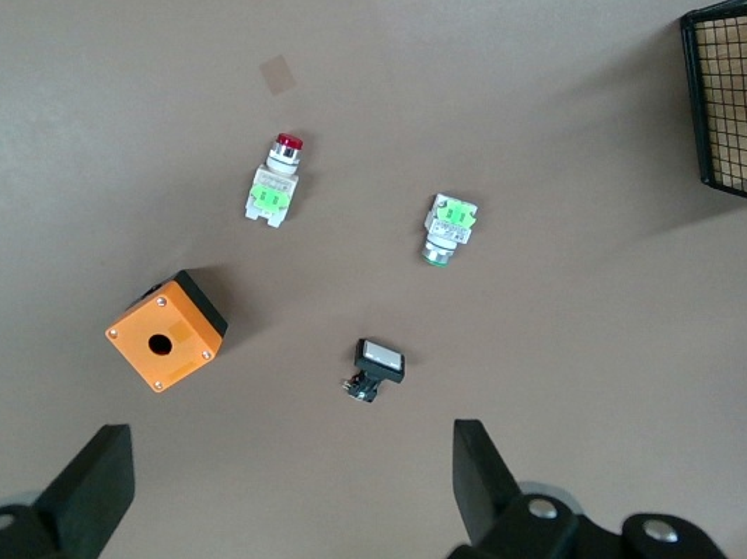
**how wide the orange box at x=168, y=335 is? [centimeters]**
9.0 cm.

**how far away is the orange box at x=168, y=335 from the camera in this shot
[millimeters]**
487 mm.

